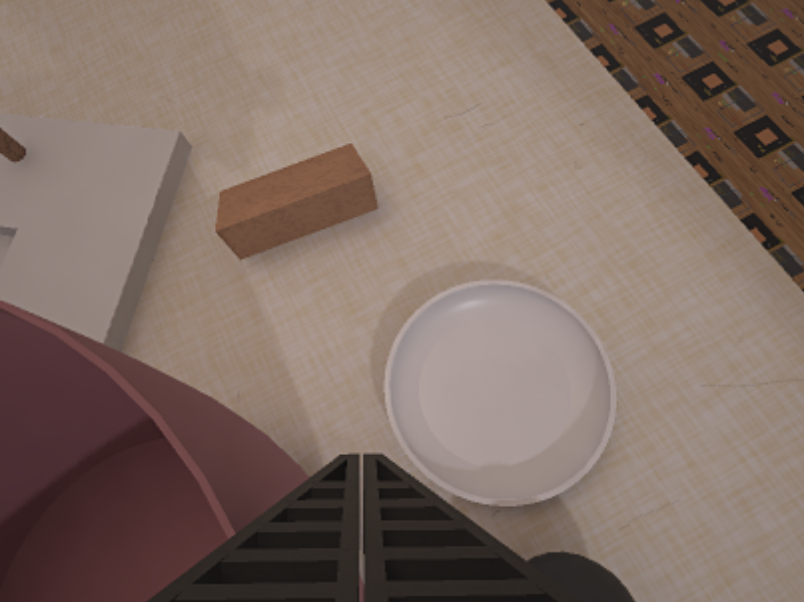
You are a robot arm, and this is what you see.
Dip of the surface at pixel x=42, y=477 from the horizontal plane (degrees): 76
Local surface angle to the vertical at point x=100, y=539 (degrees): 90
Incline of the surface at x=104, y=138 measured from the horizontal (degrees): 0
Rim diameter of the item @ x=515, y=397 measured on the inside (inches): 4.2
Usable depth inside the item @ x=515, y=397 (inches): 0.6
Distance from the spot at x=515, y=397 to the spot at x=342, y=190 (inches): 5.7
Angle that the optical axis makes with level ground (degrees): 70
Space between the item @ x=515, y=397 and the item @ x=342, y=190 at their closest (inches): 2.8
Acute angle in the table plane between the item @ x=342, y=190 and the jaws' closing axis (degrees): 19
